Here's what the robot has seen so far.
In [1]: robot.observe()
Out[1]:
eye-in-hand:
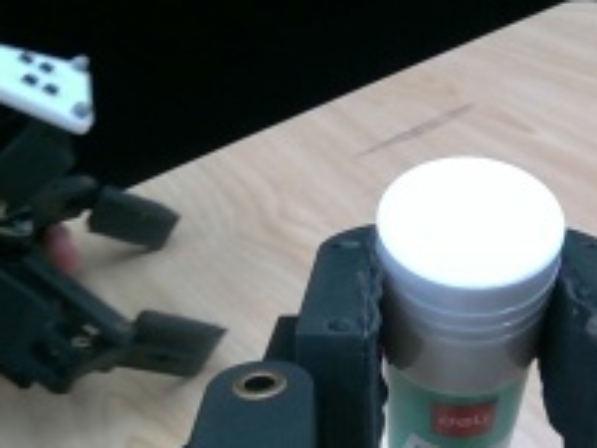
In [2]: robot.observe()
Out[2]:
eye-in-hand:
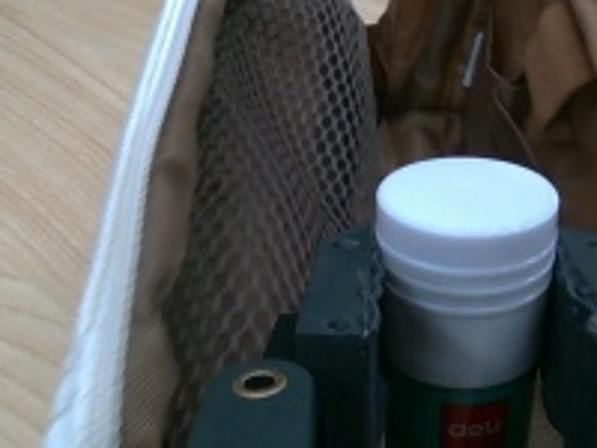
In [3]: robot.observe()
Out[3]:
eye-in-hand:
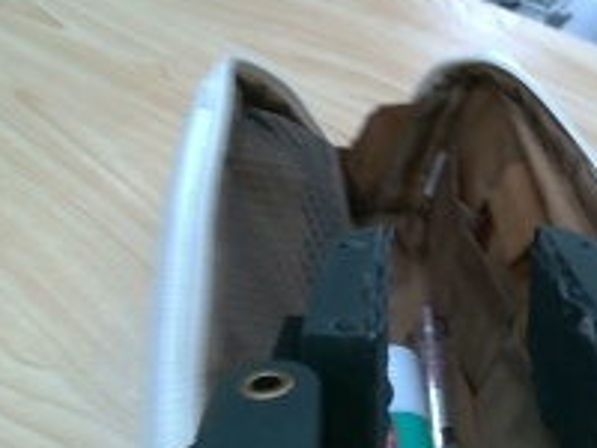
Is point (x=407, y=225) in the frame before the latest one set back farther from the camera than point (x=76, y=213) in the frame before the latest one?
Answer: no
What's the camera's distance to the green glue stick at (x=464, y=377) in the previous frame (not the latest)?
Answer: 0.087 metres
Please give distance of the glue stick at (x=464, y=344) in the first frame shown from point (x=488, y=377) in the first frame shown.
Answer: 0.009 metres
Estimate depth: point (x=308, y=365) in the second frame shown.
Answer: 0.075 metres
